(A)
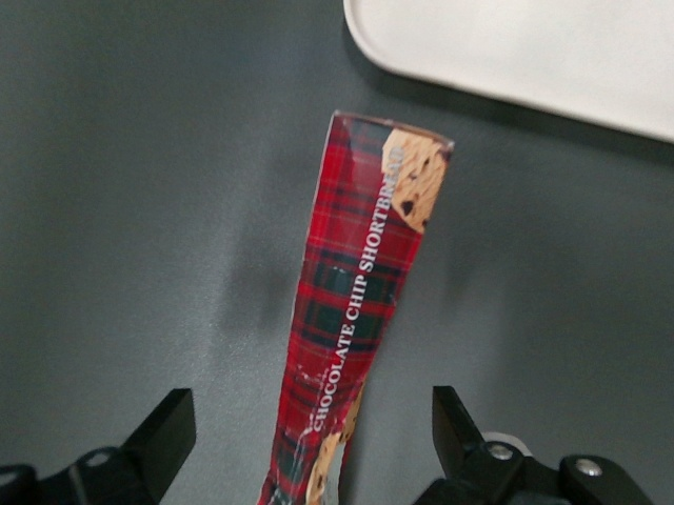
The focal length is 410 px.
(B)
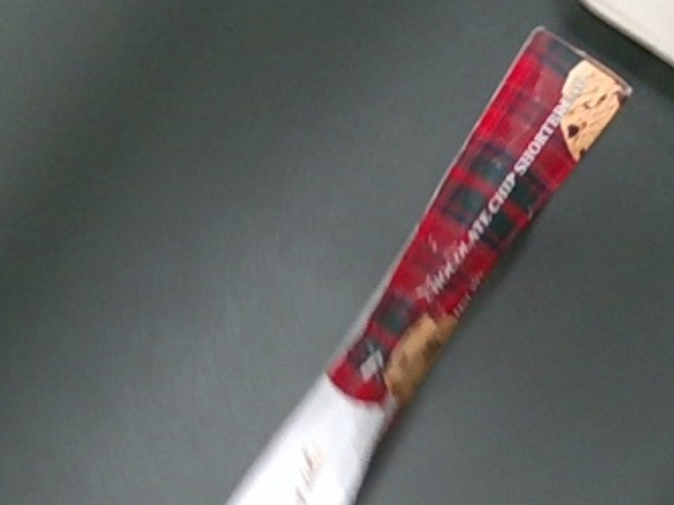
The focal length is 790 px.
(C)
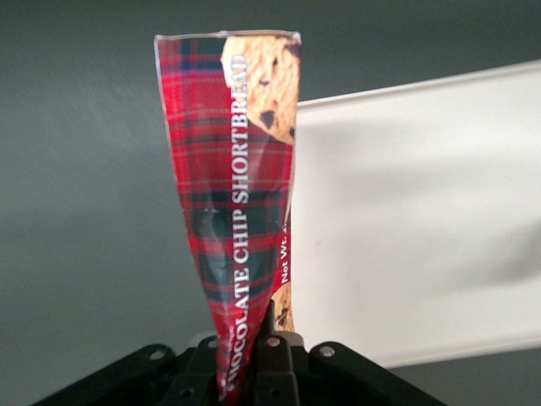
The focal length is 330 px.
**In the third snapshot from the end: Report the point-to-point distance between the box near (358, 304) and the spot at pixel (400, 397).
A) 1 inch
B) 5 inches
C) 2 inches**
B

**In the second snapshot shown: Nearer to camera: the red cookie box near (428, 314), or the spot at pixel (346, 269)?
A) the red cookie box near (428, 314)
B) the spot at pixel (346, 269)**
A

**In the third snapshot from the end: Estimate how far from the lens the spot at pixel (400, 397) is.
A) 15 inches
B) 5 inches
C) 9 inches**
C

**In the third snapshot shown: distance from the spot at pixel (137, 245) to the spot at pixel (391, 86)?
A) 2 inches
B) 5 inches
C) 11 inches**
C

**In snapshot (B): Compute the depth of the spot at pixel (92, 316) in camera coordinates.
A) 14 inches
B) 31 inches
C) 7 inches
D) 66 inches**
A

